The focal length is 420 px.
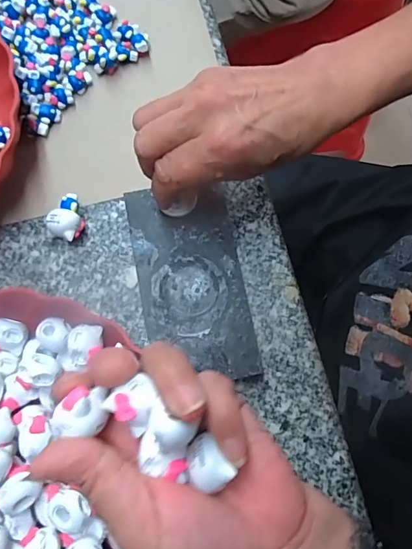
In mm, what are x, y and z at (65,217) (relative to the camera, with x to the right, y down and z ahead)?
(-103, -42, 317)

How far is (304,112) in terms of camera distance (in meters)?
0.249

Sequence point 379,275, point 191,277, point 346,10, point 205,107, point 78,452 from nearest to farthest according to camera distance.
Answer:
point 78,452
point 205,107
point 191,277
point 379,275
point 346,10

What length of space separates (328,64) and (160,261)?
169 millimetres

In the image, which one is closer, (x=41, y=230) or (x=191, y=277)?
(x=191, y=277)

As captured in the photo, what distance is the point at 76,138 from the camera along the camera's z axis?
0.360 m

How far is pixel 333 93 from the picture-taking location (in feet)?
0.835

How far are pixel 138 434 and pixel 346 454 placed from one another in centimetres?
16.9

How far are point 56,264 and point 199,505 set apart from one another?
215mm

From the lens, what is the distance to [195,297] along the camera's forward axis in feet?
0.982

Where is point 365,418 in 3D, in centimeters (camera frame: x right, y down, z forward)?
(12.4, 11.2, 32.3)

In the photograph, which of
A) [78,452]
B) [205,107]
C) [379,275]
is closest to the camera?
[78,452]

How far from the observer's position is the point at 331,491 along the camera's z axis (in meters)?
0.285

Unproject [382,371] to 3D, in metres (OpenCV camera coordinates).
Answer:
(0.135, 0.074, 0.317)

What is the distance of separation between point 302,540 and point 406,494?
0.134 metres

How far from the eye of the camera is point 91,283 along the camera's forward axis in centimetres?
32.6

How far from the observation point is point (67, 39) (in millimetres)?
360

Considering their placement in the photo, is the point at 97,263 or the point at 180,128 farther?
the point at 97,263

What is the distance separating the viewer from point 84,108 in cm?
36.2

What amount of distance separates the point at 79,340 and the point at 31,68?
23.3 cm

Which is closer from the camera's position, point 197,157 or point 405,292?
point 197,157

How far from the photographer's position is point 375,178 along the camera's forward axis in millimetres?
463

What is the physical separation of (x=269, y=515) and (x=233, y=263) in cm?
16.5
